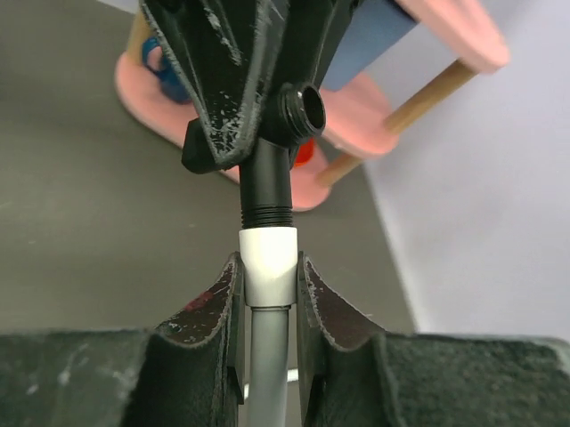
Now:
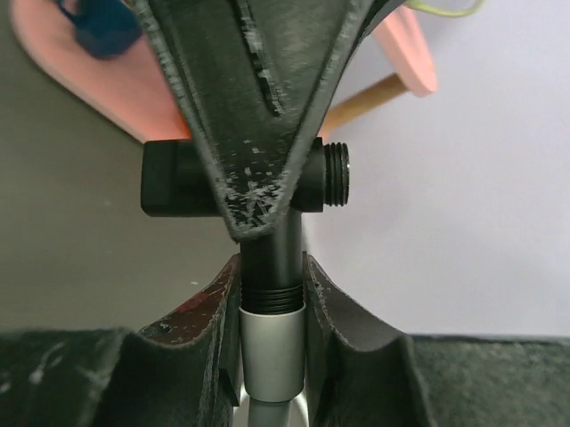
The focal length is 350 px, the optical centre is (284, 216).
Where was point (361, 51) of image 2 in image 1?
[430, 53]
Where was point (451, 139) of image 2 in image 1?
[550, 122]
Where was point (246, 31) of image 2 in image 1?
moved
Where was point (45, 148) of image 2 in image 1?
[141, 182]
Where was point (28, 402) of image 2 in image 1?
on the gripper
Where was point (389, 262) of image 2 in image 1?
[493, 271]
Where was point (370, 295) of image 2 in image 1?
[474, 311]
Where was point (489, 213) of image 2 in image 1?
out of view
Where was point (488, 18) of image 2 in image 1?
out of view
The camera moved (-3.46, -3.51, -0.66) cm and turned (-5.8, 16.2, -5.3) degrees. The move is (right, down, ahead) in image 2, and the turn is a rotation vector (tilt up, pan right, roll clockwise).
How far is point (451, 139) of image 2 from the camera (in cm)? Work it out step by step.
Same point in image 1: (550, 122)
Lens distortion: small
Corrected for the turn = (550, 122) rotated by (5.8, -16.2, 5.3) degrees = (431, 118)
Parallax in y = 118 − 139 = -21 px
Pixels from centre = 118 − 216 = -98 px
Depth = (focal length × move down − pixels from centre × move ahead) ÷ parallax = (350 × (-3.51) − (-98) × (-0.66)) ÷ (-21) = (-1228.5 − 64.68) ÷ (-21) = -1293.18 ÷ (-21) = 61.6 cm
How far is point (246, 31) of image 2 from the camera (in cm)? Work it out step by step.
Same point in image 1: it moved, so can't triangulate
Depth ≈ 8.6 cm
